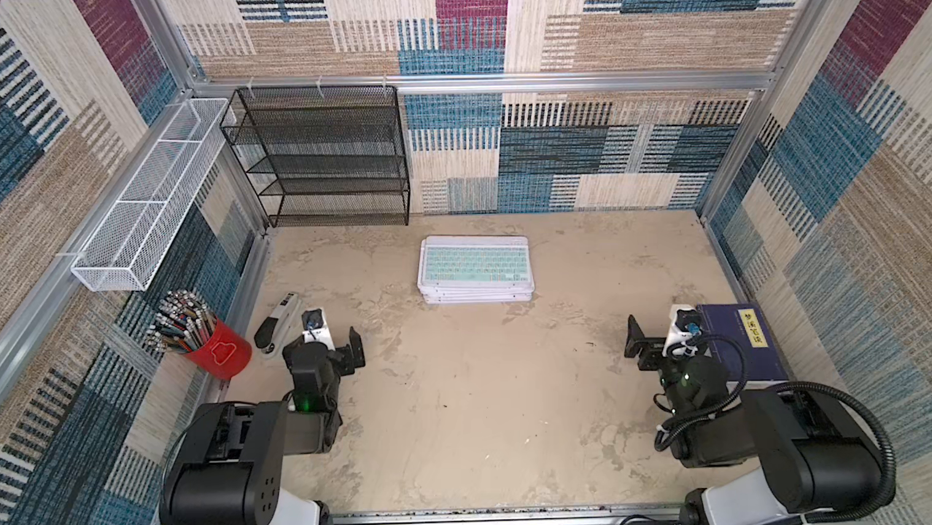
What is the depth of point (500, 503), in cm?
80.4
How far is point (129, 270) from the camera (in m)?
0.64
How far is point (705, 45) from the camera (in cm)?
92.5
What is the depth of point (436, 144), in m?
1.10
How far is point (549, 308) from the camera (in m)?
1.05
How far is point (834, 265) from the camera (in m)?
0.84
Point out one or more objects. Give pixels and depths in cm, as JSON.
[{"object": "white wire mesh basket", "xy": [127, 247], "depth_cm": 72.1}, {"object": "red pen holder cup", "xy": [225, 356], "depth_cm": 89.8}, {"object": "bundle of pens", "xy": [184, 321], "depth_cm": 83.3}, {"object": "black wire shelf rack", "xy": [311, 155], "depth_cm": 112.0}]
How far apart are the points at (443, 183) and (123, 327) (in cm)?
72.8
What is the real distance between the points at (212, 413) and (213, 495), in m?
0.09
